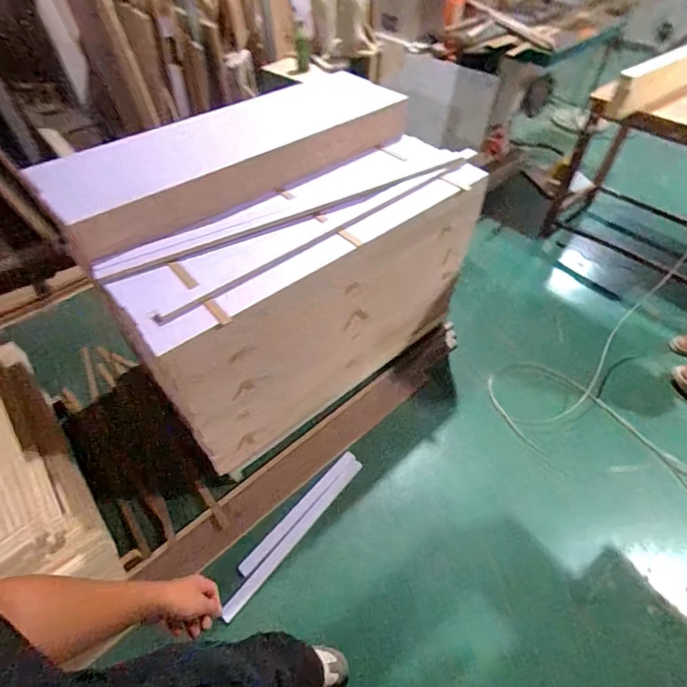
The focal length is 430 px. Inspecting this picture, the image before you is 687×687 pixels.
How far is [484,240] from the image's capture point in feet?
8.790

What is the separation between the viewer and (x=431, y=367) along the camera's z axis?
6.972 ft

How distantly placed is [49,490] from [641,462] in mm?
2130

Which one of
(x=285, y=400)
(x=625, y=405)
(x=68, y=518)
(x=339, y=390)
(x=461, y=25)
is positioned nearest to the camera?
(x=68, y=518)

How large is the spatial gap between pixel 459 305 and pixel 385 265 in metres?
0.949

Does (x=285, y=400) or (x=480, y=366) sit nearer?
(x=285, y=400)

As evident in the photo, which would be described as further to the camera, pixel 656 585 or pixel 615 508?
pixel 615 508

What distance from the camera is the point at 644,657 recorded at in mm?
1290

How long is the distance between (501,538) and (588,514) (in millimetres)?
344

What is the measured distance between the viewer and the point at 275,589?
1418 mm

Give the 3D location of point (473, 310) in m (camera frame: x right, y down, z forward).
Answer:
(0.690, -0.174, 2.261)

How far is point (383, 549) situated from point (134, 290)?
1.190 m

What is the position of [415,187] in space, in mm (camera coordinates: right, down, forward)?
(249, -539, 1476)

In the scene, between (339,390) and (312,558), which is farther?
(339,390)

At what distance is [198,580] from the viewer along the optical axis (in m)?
0.706

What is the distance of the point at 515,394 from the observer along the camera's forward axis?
2003mm

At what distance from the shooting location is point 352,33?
7.151 ft

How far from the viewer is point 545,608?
4.759 ft

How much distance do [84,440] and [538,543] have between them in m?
1.850

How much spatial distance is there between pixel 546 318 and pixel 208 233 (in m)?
1.786

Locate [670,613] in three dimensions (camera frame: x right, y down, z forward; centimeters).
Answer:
(104.7, 86.5, 137.0)

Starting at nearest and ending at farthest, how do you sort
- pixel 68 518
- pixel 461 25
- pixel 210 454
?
pixel 68 518 < pixel 210 454 < pixel 461 25

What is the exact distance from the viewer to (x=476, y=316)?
224.2cm
